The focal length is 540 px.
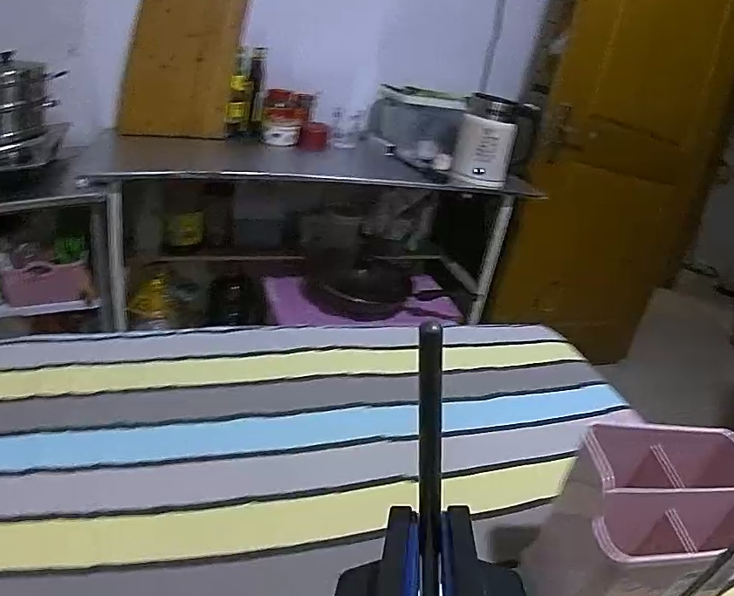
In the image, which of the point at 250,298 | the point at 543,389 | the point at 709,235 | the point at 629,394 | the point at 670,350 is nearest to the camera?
the point at 543,389

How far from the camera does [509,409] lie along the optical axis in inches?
22.24

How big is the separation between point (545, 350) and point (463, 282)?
972 millimetres

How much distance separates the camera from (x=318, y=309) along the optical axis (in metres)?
1.480

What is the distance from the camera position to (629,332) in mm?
2101

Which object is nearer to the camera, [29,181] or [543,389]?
[543,389]

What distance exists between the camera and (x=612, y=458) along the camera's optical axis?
346 mm

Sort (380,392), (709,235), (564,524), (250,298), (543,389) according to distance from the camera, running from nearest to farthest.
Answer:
(564,524) → (380,392) → (543,389) → (250,298) → (709,235)

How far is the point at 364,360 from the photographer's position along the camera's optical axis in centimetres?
60.7

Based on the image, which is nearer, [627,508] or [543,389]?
[627,508]

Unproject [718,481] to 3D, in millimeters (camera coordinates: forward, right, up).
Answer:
(338, 276, -137)

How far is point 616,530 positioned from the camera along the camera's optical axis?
0.310 meters

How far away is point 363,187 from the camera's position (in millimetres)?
1658

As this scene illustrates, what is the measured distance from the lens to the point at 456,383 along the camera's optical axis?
596 millimetres

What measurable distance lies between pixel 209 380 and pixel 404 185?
87.8cm

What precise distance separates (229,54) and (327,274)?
2.304 feet

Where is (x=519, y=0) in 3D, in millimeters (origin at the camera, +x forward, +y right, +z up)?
(1595, 481, 1047)

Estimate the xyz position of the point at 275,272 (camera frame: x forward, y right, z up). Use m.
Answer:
(1.626, -0.280, 0.080)

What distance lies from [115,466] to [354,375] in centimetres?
27.1

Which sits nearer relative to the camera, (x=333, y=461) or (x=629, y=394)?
(x=333, y=461)

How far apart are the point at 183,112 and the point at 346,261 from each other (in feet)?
2.145

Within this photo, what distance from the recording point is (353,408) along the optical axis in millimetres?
527

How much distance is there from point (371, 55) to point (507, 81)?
0.508 m
